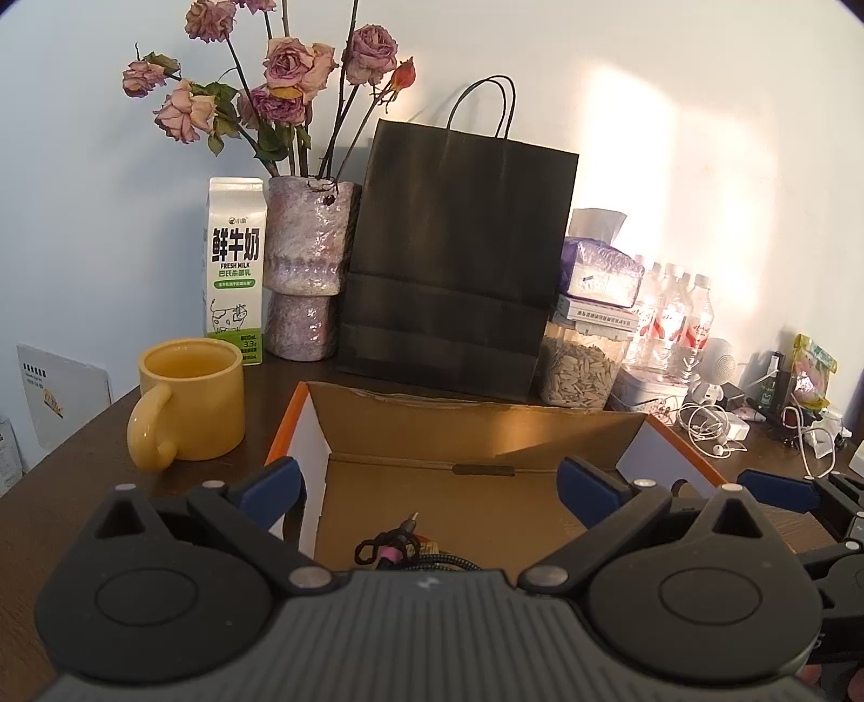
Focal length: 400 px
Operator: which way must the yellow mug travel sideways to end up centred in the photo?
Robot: Right.
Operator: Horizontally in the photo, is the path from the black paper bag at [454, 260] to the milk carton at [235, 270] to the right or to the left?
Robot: Left.
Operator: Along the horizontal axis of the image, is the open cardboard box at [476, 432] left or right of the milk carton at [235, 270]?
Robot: Right.
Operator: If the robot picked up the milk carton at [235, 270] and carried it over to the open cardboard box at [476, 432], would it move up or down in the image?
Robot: Down.
